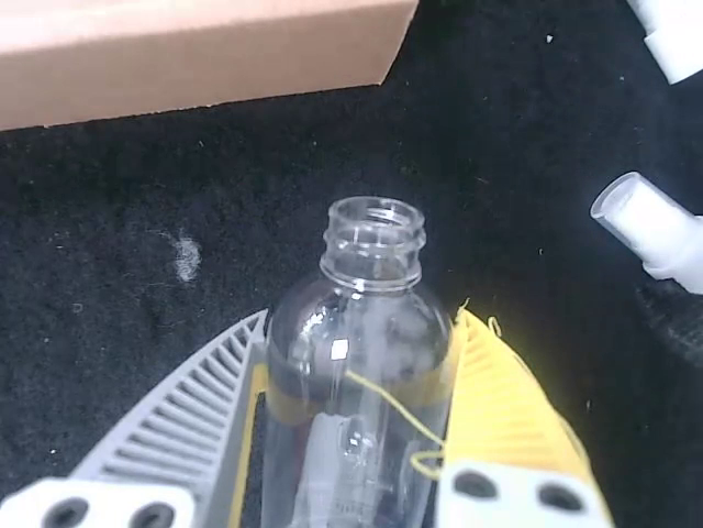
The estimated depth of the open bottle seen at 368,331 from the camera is 10.4 cm.
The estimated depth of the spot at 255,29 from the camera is 10.6 cm.
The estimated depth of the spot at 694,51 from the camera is 14.7 cm.
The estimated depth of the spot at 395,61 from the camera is 16.0 cm.
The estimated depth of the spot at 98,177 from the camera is 15.7 cm.
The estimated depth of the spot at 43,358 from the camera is 15.6 cm.
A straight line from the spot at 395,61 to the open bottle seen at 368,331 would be 9.7 cm long.
